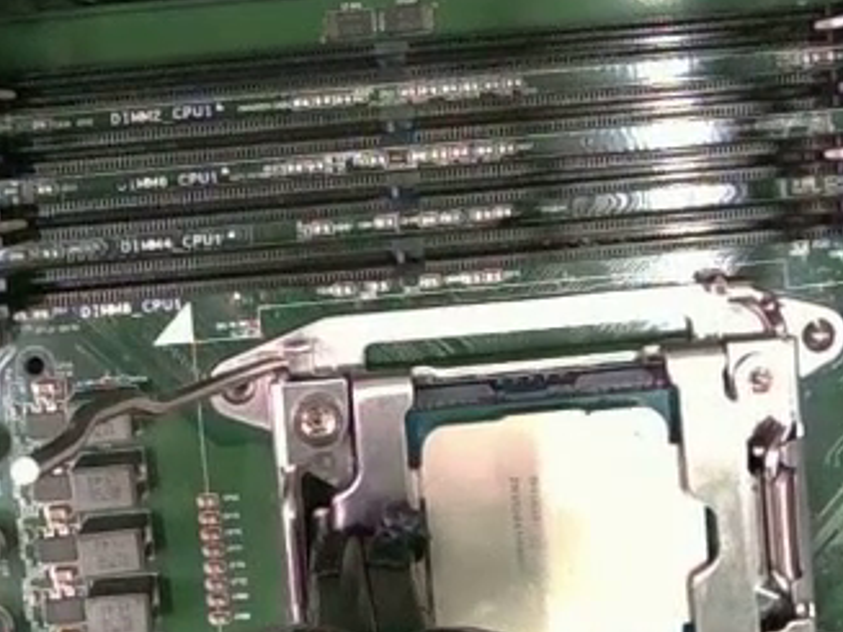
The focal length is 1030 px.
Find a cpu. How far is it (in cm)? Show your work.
Position in the image: (563, 519)
Edges: (432, 560), (704, 531)
Span in pixels = sqrt((704 - 432)^2 + (560 - 531)^2) = 274 px
Physical span: about 4.3 cm
Depth = focal length * physical span / span in pixels = 1030 * 4.3 / 274 = 16.2 cm
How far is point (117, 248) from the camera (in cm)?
16.4
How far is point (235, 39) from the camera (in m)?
0.164
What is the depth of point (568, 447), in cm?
15.8
